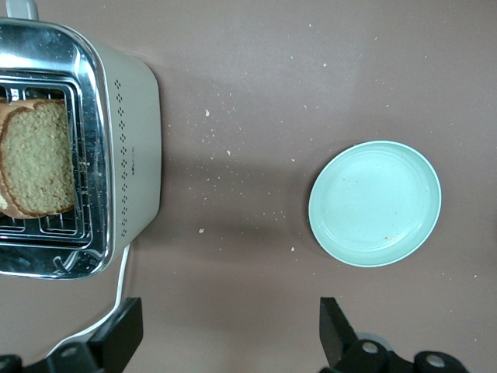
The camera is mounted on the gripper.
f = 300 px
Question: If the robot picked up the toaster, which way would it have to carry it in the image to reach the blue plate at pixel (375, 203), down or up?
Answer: down

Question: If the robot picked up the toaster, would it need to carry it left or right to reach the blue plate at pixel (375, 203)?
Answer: right

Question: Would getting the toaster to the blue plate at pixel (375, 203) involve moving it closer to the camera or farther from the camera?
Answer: farther

